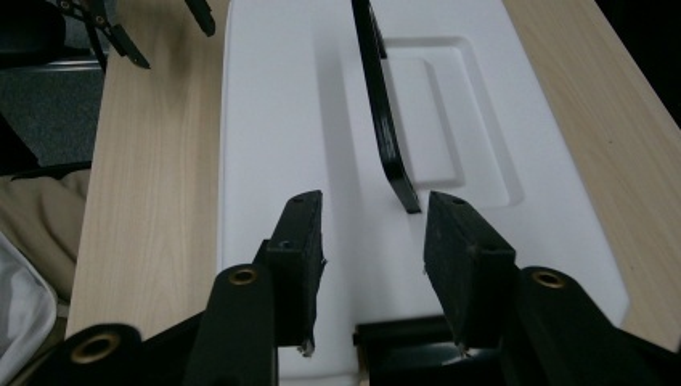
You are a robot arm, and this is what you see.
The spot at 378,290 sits 15 centimetres from the camera.
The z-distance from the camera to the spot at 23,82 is 113 centimetres.
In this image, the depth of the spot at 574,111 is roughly 39 centimetres.
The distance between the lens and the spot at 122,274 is 28 centimetres.
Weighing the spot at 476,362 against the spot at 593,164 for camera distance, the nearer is the spot at 476,362.
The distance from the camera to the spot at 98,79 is 115 centimetres.
